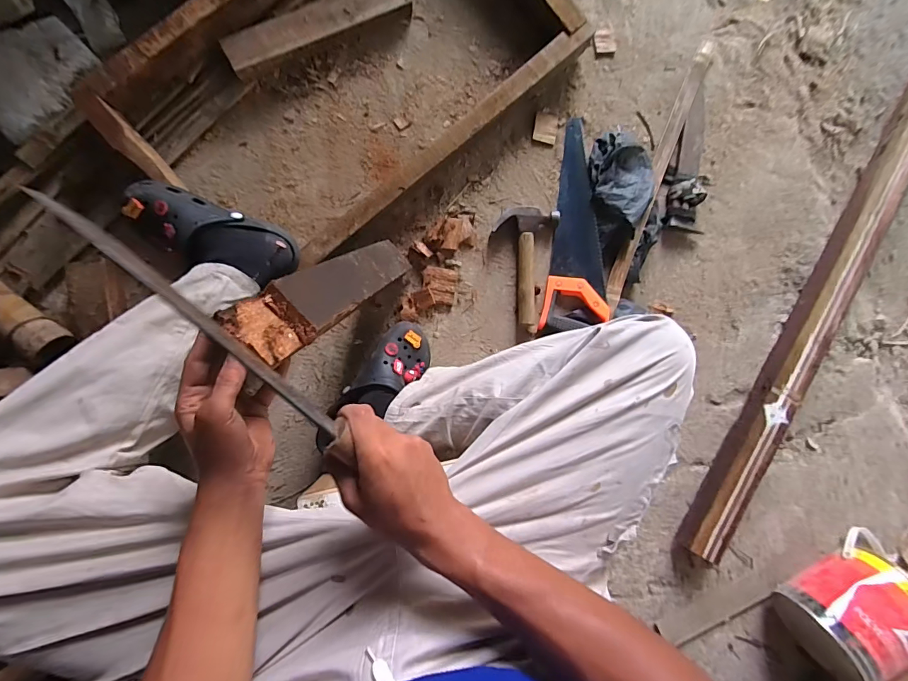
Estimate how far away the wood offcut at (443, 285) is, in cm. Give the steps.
Edge pixels: (440, 266), (440, 305)
Physical span ≈ 7.2 cm
Apparent span = 305 - 266 = 39 px
Focal length ≈ 400 px
Distance = focal length × physical span / apparent span = 400 × 7.2 / 39 = 73.8 cm
